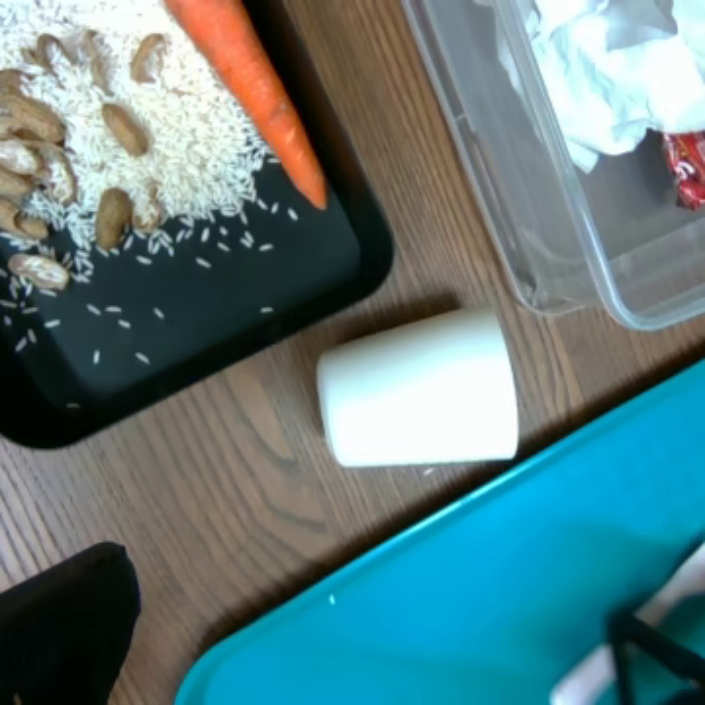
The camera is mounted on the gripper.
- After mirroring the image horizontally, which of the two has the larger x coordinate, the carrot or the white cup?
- the carrot
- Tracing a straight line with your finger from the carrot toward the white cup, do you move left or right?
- right
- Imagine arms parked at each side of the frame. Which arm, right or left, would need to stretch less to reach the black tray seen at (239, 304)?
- left
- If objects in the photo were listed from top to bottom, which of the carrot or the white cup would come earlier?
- the carrot
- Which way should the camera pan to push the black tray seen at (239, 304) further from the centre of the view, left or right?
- right
